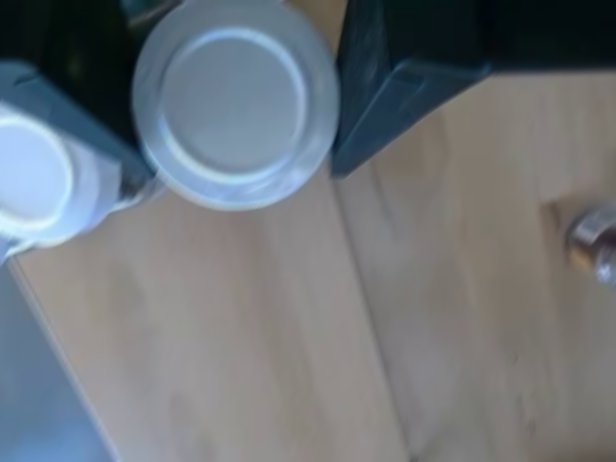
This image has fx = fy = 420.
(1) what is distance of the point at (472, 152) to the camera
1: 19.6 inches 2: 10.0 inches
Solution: 2
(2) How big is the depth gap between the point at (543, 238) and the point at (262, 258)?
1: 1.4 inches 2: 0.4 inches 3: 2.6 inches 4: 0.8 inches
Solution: 1
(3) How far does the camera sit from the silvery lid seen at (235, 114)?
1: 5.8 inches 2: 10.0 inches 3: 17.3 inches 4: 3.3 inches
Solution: 4
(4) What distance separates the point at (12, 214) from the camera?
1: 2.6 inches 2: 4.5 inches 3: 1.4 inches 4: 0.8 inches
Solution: 2
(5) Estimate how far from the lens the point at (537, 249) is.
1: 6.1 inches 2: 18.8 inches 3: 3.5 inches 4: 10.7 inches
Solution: 4
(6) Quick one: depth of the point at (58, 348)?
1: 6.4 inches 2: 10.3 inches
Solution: 2
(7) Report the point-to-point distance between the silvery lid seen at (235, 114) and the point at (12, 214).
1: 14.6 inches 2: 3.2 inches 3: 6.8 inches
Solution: 2
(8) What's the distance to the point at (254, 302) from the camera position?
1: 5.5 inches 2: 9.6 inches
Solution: 2
